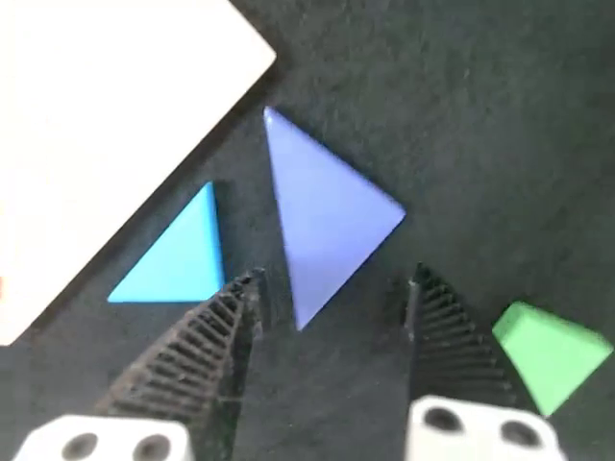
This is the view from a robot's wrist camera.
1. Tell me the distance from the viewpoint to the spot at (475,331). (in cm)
Depth: 10.0 cm.
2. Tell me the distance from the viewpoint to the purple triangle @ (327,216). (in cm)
Depth: 12.8 cm.
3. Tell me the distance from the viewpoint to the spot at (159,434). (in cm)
Depth: 7.3 cm.
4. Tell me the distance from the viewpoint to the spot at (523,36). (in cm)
Depth: 11.3 cm.
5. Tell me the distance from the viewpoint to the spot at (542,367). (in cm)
Depth: 14.7 cm.
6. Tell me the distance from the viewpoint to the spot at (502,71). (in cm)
Depth: 11.6 cm.
